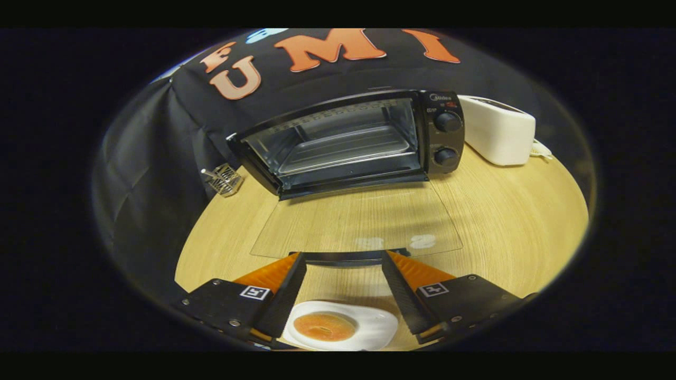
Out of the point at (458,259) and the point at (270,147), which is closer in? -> point at (458,259)
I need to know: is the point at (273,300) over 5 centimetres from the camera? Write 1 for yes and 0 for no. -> 1
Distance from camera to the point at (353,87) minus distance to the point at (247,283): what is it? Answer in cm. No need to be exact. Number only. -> 40
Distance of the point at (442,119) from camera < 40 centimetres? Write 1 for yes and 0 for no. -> 1
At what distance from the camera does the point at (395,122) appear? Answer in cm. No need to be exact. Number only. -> 32
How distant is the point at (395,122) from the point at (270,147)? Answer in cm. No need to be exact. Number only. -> 26
